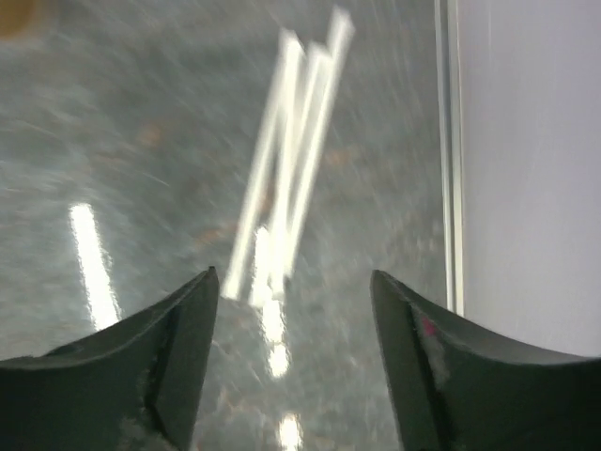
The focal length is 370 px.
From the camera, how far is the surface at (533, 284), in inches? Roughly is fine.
12 in
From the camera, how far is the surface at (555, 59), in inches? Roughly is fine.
10 in
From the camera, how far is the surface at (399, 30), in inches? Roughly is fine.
13 in
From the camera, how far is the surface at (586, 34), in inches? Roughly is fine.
9 in
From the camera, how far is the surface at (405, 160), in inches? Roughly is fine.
14 in
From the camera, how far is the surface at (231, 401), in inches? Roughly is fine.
14 in
